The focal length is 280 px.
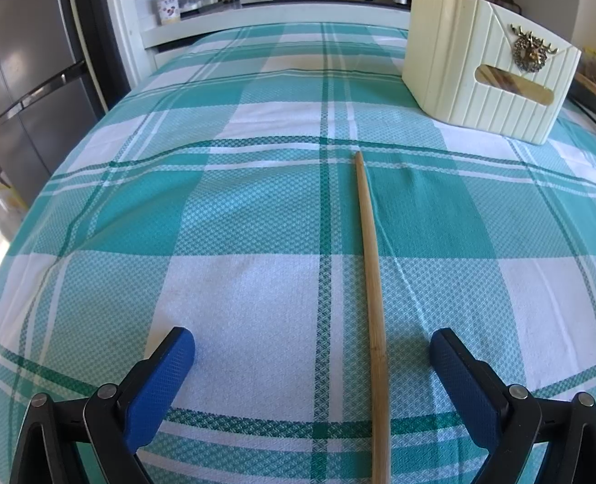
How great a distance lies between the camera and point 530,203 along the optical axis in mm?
153

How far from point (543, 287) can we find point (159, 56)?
85.1 cm

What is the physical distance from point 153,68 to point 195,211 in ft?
2.281

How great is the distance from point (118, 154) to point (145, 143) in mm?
29

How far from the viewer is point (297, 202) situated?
15.7cm

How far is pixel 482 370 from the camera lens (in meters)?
0.069

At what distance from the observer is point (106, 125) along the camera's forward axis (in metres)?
0.254

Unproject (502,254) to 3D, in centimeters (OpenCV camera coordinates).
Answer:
(11.6, 0.6, 13.0)

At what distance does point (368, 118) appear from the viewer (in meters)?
0.213

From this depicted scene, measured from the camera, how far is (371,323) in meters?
0.111

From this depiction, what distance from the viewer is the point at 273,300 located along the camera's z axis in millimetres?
121

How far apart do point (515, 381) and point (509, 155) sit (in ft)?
0.629

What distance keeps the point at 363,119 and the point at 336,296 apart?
0.159 m

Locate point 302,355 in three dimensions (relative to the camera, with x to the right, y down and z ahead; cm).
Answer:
(0.1, 4.5, 10.6)

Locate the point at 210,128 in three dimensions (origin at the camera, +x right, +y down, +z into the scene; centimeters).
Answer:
(-7.3, -9.4, 21.4)

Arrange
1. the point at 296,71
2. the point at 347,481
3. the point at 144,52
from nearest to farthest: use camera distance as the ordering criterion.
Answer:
the point at 347,481
the point at 296,71
the point at 144,52

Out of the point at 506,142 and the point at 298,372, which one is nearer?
the point at 298,372

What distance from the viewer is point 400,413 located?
8.9 centimetres

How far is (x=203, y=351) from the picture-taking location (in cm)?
10.8

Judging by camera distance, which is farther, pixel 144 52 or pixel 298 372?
pixel 144 52

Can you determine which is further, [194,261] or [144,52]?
[144,52]

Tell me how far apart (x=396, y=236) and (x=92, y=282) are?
172 millimetres

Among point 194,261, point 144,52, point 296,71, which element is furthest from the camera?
point 144,52
